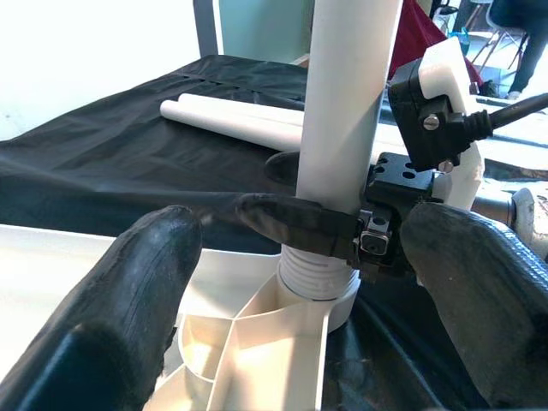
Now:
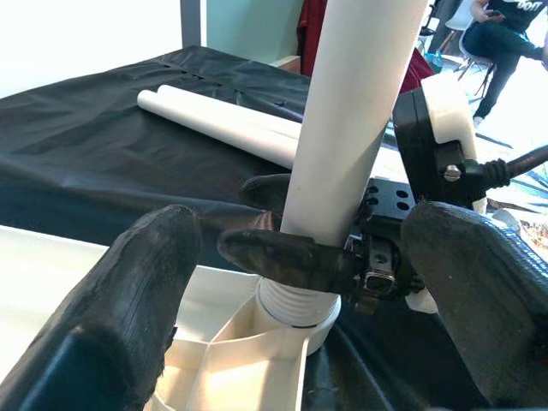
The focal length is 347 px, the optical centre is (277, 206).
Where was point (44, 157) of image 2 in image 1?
[81, 170]
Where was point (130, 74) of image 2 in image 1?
[153, 88]
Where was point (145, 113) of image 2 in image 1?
[169, 122]
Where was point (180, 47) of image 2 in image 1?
[198, 58]
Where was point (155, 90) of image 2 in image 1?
[176, 99]
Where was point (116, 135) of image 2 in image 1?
[143, 145]
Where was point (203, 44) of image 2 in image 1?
[220, 53]
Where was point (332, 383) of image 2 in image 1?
[360, 354]
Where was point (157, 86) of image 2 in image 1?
[177, 95]
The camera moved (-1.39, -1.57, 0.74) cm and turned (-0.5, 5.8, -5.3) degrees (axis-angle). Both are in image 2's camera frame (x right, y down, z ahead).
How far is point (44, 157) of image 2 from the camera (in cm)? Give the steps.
In image 1: (81, 170)
Lens distortion: small
Without the rotation = (81, 170) rotated by (0.5, -5.8, 5.3) degrees = (36, 144)
Disparity in y = 144 − 157 = -13 px
Pixels from centre = 144 − 206 = -62 px
Depth = (focal length × move down − pixels from centre × move ahead) ÷ disparity = (347 × (-1.57) − (-62) × 0.74) ÷ (-13) = (-544.79 − (-45.88)) ÷ (-13) = -498.91 ÷ (-13) = 38.4 cm
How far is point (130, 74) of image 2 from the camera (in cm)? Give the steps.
In image 1: (153, 88)
Lens distortion: small
Without the rotation = (153, 88) rotated by (0.5, -5.8, 5.3) degrees = (124, 67)
Disparity in y = 67 − 74 = -7 px, too small to triangulate
Depth by eye ≈ 63.6 cm
